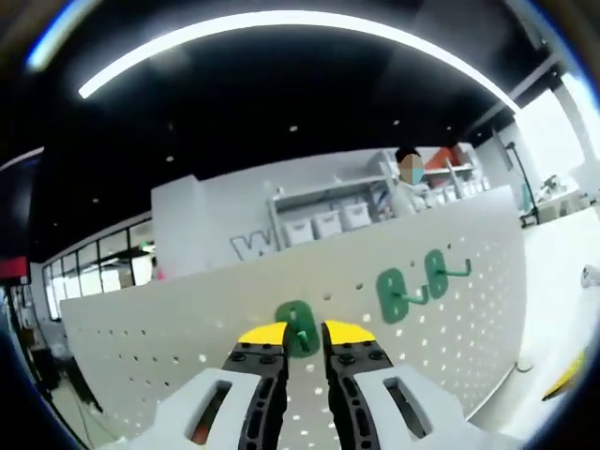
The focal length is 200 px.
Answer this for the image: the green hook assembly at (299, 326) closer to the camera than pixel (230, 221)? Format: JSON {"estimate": true}
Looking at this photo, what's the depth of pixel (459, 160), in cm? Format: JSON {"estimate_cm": 317.4}
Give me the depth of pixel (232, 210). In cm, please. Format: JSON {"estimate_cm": 254.7}
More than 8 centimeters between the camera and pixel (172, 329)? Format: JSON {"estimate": true}
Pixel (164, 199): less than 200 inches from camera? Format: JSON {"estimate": true}
